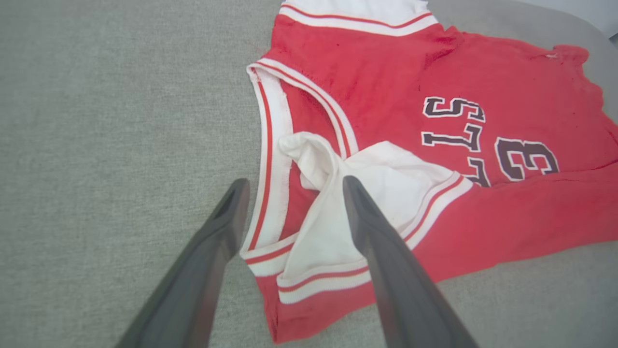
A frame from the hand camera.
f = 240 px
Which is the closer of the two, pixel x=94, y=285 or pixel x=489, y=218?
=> Pixel x=94, y=285
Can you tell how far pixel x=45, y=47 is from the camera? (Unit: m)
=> 0.182 m
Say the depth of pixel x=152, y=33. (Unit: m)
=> 0.203 m
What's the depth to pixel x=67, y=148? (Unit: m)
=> 0.155 m
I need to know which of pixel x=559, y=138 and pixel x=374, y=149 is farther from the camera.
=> Pixel x=559, y=138
